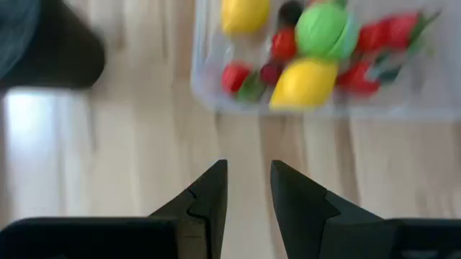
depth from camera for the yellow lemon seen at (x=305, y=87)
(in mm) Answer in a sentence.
Along the camera's viewing axis, the yellow lemon seen at (x=305, y=87) is 189 millimetres out.
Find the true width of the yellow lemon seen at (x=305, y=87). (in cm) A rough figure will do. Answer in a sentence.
The real-world width of the yellow lemon seen at (x=305, y=87) is close to 5 centimetres.
